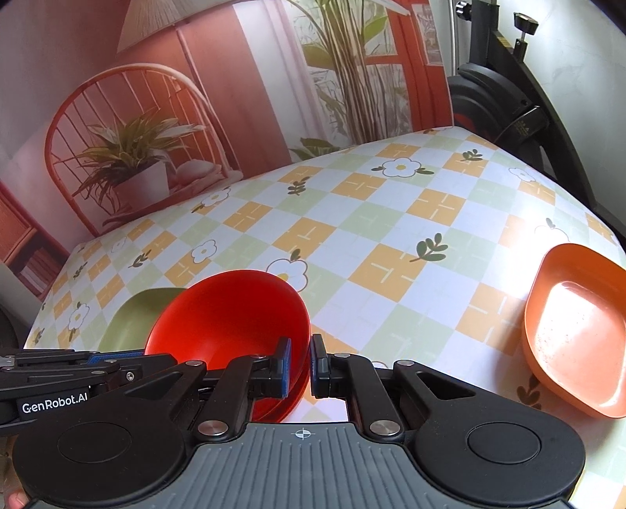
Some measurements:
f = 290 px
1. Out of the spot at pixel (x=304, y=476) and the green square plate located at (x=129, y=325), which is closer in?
the spot at pixel (x=304, y=476)
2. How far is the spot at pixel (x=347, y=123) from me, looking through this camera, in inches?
22.1 in
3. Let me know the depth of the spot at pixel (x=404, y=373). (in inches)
3.2 in
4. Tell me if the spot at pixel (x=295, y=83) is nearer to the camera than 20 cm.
nope
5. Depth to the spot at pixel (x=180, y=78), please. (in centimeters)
42.9 cm
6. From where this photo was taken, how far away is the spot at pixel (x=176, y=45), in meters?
0.376 m
